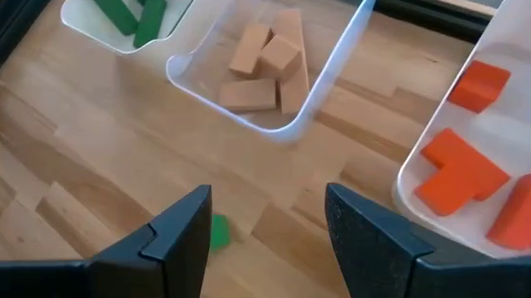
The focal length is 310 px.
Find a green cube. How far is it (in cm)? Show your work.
Position in the image: (221, 233)
Opposite edges: (220, 215), (220, 248)
Size in pixels = 248 - 215 = 33 px
Physical size ≈ 3.3 cm
Distance = focal length * physical size / size in pixels = 310 * 3.3 / 33 = 31.0 cm
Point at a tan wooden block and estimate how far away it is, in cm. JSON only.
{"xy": [256, 37], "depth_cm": 34.9}
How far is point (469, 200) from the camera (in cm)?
26.2
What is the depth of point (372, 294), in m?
0.075
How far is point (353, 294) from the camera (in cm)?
8.5
